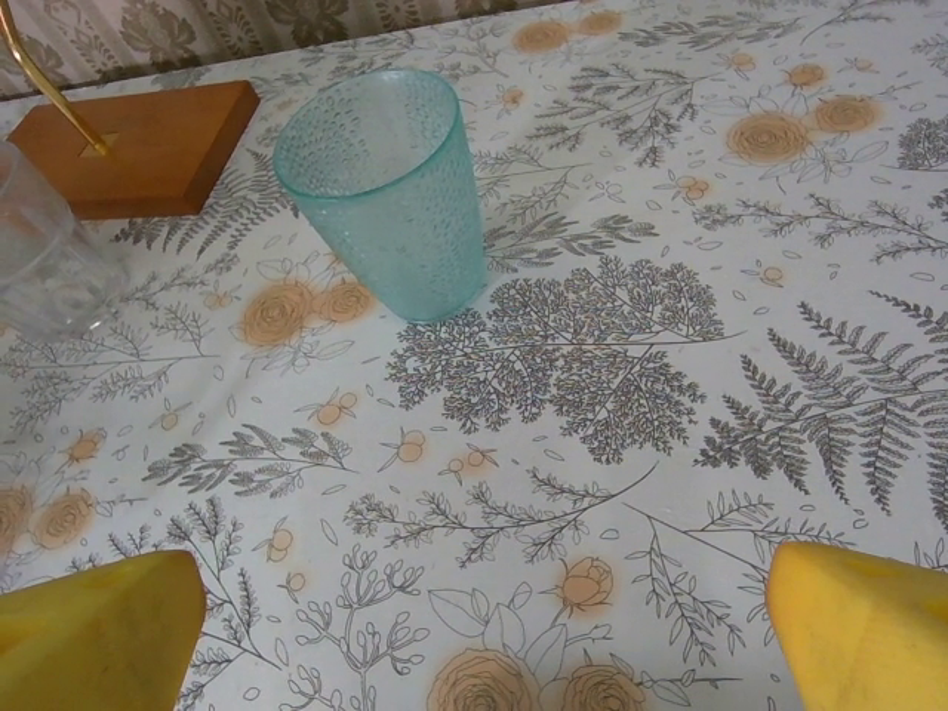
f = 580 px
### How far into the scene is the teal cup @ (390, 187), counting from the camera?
Approximately 20.1 cm.

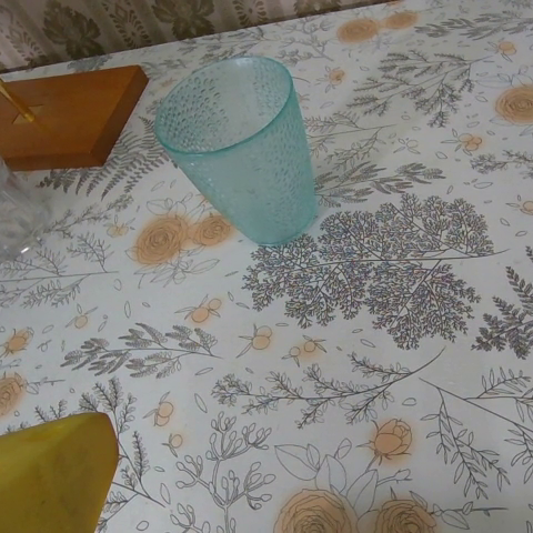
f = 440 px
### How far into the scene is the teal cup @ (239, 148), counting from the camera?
Approximately 20.3 cm.

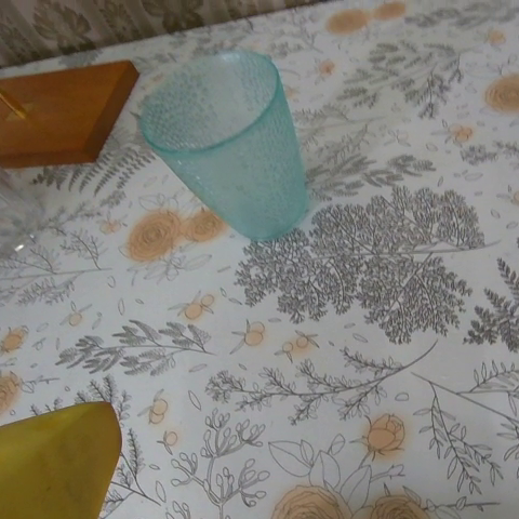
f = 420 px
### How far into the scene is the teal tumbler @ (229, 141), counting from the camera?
Approximately 19.5 cm.

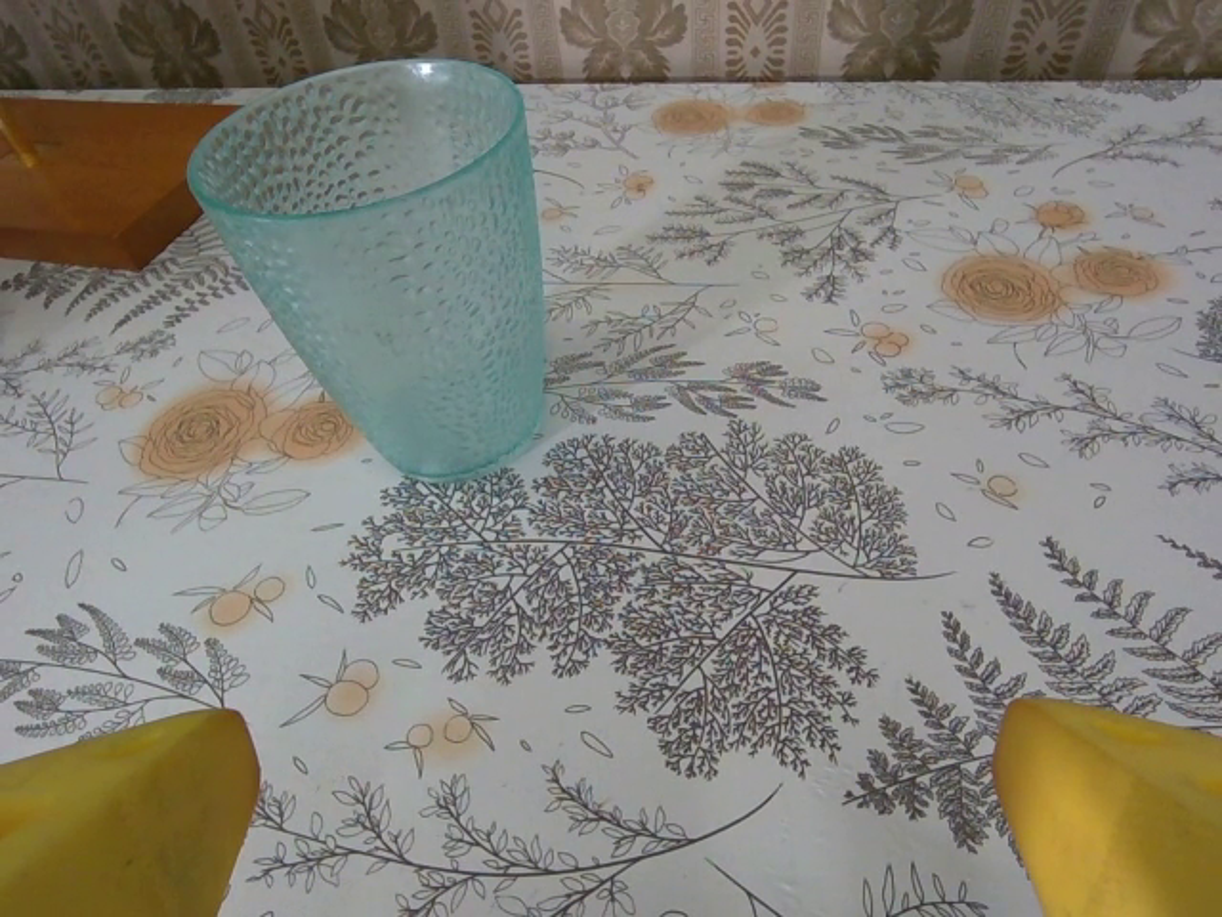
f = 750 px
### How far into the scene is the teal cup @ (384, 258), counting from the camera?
Approximately 15.3 cm.

